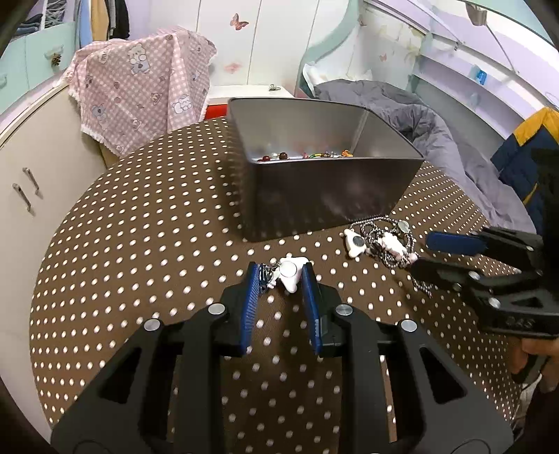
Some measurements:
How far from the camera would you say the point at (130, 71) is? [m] 0.519 metres.
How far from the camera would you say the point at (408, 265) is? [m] 0.149 metres.
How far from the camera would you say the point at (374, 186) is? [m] 0.143 metres.
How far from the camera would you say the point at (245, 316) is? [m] 0.077 metres.
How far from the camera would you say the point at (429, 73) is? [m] 1.295 metres.
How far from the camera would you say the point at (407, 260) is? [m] 0.147 metres.
